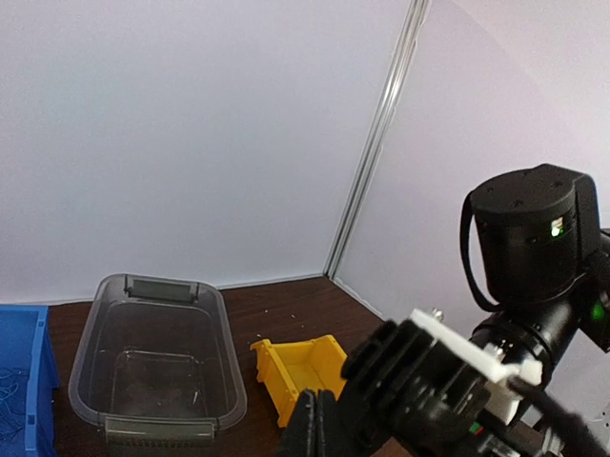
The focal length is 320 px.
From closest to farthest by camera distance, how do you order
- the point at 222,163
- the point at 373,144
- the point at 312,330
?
the point at 222,163
the point at 312,330
the point at 373,144

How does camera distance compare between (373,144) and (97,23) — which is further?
(373,144)

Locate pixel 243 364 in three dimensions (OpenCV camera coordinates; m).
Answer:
(-0.116, 0.208, 0.495)

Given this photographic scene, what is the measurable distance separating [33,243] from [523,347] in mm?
648

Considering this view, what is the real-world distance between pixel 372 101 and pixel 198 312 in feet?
2.16

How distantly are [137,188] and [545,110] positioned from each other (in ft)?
2.70

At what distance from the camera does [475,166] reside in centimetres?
65.0

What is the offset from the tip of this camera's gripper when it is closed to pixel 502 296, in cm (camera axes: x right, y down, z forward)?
(10.1, -2.1, 5.8)

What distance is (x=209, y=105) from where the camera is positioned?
1.718 feet

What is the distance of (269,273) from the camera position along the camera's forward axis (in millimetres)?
811

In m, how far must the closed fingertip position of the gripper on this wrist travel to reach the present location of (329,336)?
0.43

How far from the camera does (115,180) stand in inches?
18.52

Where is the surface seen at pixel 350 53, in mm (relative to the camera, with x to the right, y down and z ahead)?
(86, -433, 665)

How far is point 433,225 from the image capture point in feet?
2.40

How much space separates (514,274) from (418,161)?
66.9 cm

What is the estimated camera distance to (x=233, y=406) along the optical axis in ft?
0.90

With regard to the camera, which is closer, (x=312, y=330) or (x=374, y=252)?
(x=312, y=330)

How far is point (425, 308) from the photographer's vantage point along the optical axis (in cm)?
74.5

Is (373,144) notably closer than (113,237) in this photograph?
No

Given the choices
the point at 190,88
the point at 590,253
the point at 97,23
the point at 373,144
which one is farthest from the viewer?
the point at 373,144

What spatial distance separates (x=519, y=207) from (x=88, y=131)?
0.55 metres

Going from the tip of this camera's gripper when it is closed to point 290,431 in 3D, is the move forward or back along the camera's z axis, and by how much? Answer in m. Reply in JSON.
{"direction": "back", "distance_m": 0.025}

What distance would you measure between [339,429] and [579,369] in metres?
0.71

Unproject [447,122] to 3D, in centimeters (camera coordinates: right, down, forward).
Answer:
(32.2, -27.9, 69.1)

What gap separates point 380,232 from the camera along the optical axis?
33.16 inches

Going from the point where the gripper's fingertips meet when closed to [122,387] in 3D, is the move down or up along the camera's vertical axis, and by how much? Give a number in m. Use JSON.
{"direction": "down", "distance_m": 0.154}

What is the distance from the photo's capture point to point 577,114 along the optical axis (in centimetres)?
46.9
